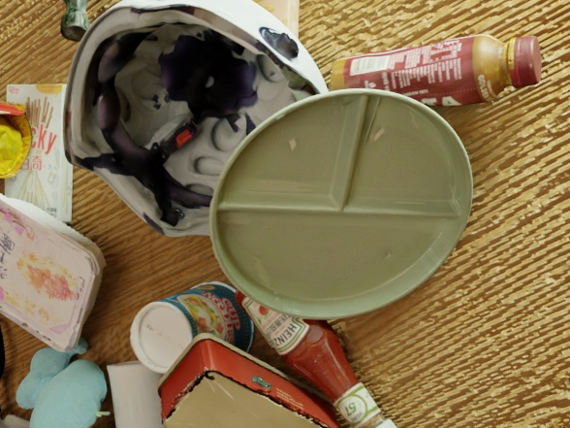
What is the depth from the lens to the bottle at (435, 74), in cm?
77.8
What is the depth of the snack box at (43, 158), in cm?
103.1
